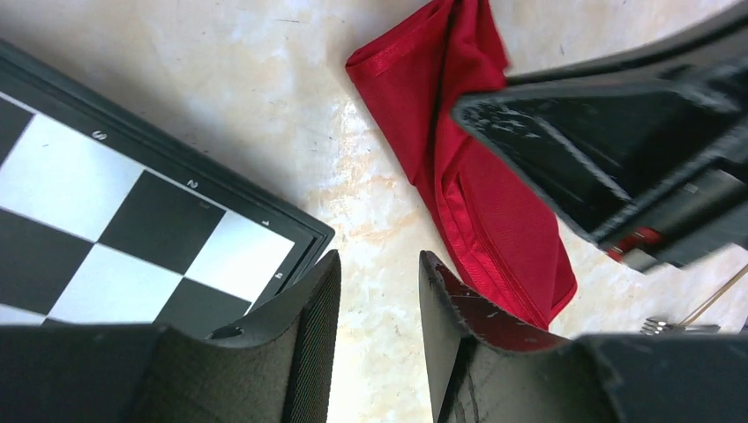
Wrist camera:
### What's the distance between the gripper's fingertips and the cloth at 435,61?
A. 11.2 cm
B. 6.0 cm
A.

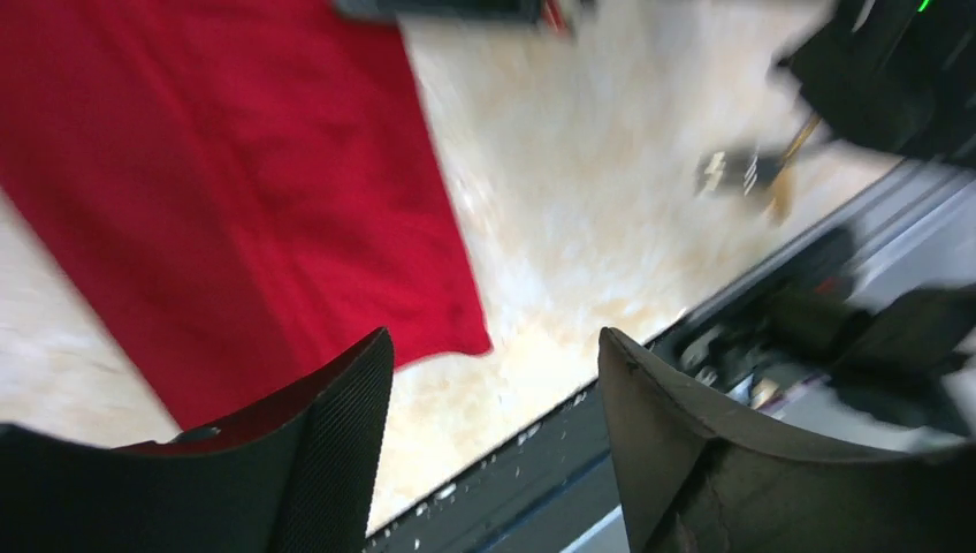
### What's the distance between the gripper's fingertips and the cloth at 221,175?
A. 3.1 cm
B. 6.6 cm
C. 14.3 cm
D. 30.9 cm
C.

